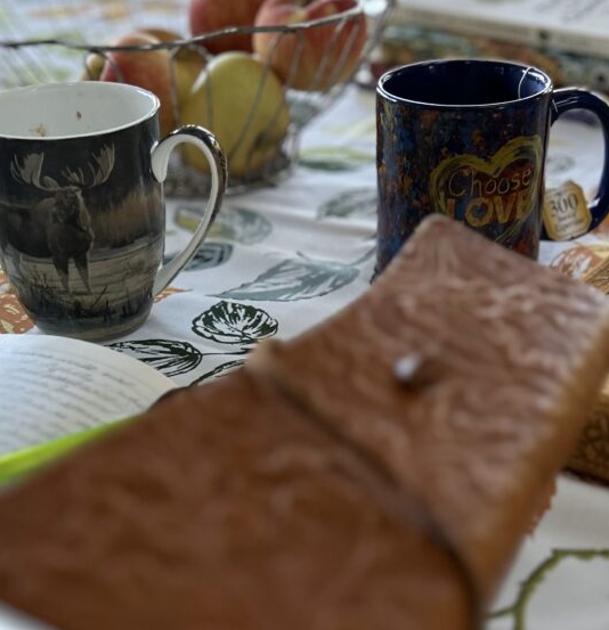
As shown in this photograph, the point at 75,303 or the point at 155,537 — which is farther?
the point at 75,303

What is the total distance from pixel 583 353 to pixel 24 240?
0.95ft

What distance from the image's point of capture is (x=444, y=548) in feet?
0.90

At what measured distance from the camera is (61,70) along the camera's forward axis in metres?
0.95

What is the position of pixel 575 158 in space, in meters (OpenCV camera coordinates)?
(0.20, -0.11, 0.79)

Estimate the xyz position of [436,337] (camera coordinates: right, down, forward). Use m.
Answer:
(0.04, 0.01, 0.34)

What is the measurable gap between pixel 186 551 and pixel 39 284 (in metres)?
0.29

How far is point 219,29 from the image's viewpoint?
0.81 m

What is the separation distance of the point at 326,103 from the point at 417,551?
573mm

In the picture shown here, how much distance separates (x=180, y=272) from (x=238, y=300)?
4cm

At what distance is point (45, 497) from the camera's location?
275 millimetres

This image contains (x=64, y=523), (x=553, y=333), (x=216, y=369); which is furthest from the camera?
(x=216, y=369)

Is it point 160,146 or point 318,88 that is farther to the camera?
point 318,88

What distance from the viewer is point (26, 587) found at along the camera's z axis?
0.26m

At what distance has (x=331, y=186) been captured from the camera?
761 millimetres

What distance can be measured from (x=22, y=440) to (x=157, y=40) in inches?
15.4

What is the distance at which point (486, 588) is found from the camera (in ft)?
0.92

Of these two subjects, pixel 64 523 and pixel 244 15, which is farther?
pixel 244 15

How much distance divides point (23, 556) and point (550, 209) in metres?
0.41

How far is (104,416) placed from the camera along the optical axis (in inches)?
17.1

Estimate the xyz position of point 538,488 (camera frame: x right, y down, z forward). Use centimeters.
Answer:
(7, 5, 32)

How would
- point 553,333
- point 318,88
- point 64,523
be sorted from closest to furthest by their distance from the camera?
point 64,523
point 553,333
point 318,88

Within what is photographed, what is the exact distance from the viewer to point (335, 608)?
259 millimetres
